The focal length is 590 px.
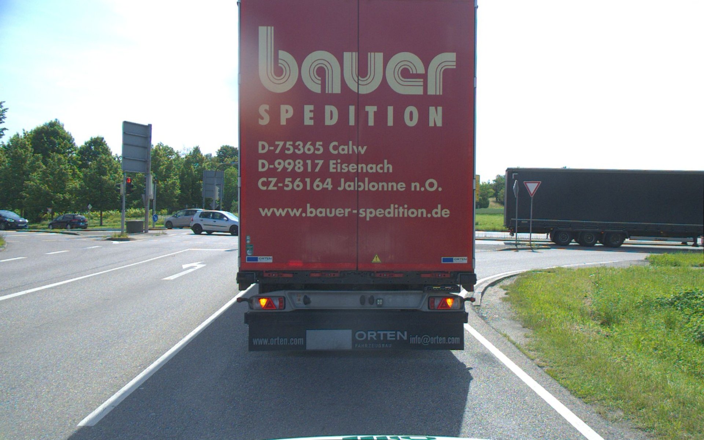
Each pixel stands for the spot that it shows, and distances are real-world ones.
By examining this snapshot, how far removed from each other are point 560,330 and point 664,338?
141 centimetres

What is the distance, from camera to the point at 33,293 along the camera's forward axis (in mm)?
11034

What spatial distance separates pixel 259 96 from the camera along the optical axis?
6260 millimetres

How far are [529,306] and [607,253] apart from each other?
18.4 m

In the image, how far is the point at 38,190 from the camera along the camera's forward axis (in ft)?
234

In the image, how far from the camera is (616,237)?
104 feet

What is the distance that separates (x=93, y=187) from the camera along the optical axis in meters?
71.2

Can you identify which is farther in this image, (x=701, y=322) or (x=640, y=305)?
(x=640, y=305)

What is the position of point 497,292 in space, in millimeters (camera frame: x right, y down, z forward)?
(2938, 1520, 12500)

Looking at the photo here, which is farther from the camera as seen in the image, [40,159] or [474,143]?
[40,159]

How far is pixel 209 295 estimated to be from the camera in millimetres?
11135

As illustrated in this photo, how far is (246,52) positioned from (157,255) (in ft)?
52.5

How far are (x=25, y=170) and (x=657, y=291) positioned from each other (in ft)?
263

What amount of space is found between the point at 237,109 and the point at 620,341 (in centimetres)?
570

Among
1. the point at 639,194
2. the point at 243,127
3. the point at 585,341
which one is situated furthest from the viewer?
the point at 639,194

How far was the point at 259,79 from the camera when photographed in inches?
246

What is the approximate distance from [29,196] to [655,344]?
77098 millimetres

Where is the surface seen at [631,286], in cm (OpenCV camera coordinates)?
(608, 149, 1318)

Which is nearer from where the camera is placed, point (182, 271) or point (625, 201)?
point (182, 271)

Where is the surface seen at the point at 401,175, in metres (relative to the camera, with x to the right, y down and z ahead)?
(0.47, -0.42, 6.39)

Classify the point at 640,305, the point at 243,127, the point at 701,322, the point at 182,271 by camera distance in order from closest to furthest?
the point at 243,127
the point at 701,322
the point at 640,305
the point at 182,271

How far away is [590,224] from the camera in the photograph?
31739 mm

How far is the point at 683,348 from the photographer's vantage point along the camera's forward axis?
7.71 metres
